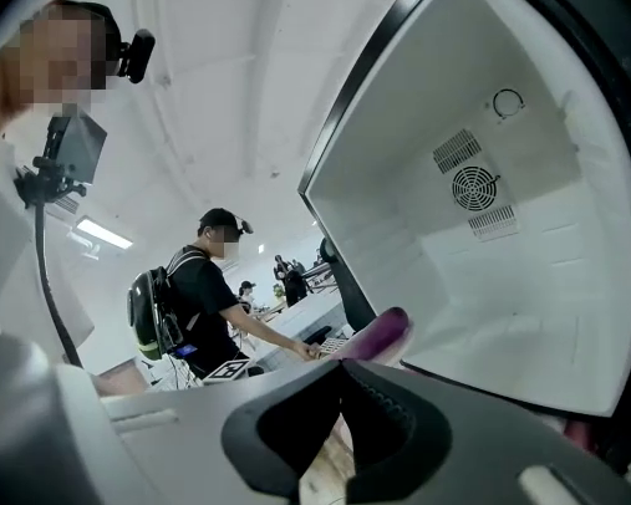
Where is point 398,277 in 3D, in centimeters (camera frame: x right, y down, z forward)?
(18.3, 5.5, 38.4)

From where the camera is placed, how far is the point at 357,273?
1.189ft

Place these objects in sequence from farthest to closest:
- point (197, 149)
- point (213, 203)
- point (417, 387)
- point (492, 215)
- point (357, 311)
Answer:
point (213, 203)
point (197, 149)
point (357, 311)
point (492, 215)
point (417, 387)

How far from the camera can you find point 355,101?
17.3cm

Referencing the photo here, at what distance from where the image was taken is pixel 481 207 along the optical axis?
0.855ft

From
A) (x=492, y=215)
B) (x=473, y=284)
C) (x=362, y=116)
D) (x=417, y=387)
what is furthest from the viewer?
(x=473, y=284)

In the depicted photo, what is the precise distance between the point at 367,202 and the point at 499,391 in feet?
1.390

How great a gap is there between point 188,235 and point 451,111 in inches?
197.24

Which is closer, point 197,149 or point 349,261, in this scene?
point 349,261

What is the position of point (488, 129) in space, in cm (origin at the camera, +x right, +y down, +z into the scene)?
(26.2, -20.7, 19.9)

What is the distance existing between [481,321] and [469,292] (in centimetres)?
8.5

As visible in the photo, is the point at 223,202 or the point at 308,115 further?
the point at 223,202

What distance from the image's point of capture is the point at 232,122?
2.766 meters

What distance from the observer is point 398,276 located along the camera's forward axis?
38.5cm

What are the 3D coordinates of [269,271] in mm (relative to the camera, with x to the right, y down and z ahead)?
(-1239, 503, 5022)

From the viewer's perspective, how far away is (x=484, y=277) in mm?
305

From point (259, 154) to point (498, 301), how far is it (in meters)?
4.210

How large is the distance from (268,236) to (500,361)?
498.2 centimetres

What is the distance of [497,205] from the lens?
0.237 m

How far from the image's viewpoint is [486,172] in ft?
0.755

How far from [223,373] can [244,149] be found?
400.7 centimetres

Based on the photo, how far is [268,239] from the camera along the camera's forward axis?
4907mm

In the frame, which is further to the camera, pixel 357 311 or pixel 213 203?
pixel 213 203
